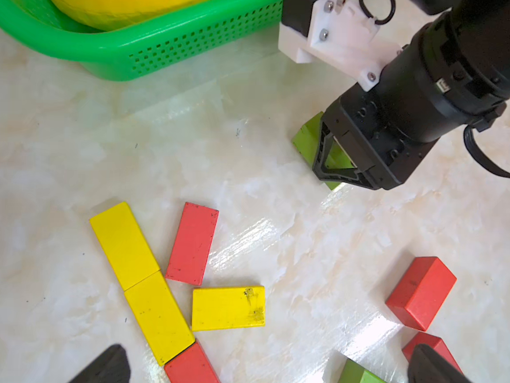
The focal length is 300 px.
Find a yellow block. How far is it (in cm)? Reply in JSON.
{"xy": [227, 307], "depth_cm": 24.4}
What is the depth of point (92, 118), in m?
0.263
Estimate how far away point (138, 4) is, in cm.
22.8
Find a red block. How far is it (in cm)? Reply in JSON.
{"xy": [191, 244], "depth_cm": 24.7}
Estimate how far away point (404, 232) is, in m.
0.314
